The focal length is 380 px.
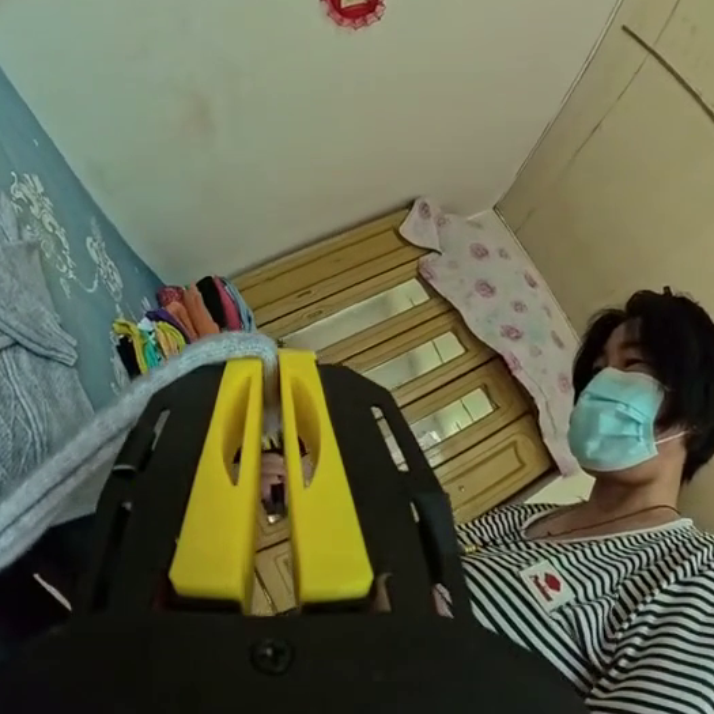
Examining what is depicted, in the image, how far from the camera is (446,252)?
2191 mm

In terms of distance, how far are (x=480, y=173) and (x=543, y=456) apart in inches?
71.19

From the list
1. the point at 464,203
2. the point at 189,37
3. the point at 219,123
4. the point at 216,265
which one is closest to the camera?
the point at 189,37

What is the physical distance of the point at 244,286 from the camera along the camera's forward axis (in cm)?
203.4

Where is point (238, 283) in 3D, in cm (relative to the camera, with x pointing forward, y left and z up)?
(203.9, 65.3, 41.7)

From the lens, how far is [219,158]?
1262mm

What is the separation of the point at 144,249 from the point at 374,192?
4.139 feet

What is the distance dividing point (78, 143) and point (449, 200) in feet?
7.59

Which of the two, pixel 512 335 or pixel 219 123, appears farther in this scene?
pixel 512 335

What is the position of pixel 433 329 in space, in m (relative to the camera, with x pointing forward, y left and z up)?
(2.111, -0.424, 0.149)

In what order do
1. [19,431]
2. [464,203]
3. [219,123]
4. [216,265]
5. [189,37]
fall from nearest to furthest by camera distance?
[19,431], [189,37], [219,123], [216,265], [464,203]

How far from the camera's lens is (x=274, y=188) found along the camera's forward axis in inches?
62.43

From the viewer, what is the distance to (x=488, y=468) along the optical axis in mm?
1936

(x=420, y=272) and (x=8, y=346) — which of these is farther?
(x=420, y=272)

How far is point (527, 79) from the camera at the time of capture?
1.64 meters

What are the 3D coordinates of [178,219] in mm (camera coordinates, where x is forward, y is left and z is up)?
(1428, 733, 593)

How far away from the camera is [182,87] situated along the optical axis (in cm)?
90.3

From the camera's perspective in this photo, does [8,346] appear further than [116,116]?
No

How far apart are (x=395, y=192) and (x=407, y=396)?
116.3 cm

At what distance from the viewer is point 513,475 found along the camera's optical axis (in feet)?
6.34

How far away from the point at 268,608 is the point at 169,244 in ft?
5.90

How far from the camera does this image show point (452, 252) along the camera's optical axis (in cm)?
219.2

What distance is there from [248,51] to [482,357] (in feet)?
5.92
